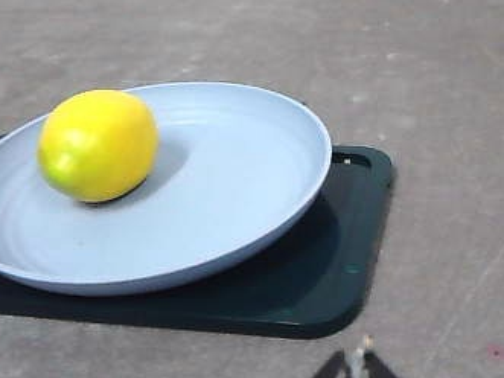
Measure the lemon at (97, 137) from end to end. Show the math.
Real span ≈ 6.2 cm
Edge pixels: (97, 90), (97, 201)
Span in pixels = 201 − 90 = 111 px
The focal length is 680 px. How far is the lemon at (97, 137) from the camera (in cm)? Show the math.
Distance = focal length × real span ÷ span in pixels = 680 × 6.2 ÷ 111 = 38.0 cm
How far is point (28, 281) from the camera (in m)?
0.31
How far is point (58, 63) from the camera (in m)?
0.59
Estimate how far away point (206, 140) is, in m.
0.43
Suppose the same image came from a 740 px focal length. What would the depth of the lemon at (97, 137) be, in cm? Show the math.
Distance = focal length × real span ÷ span in pixels = 740 × 6.2 ÷ 111 = 41.3 cm
